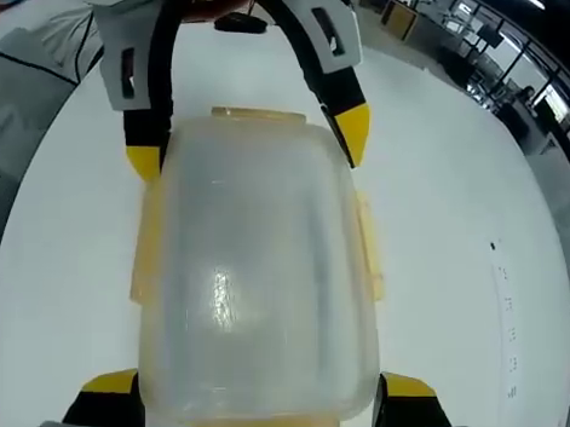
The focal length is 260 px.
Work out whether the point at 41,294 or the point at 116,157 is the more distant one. The point at 116,157 is the farther one.
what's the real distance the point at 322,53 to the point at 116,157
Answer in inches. It comes to 8.2 inches.
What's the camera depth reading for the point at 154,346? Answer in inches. About 4.3 inches from the camera.
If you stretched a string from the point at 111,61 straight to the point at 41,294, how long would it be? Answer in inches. About 7.2 inches, straight-line.
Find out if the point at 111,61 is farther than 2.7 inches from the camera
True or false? true
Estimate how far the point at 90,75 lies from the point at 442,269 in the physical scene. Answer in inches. I get 21.4 inches.
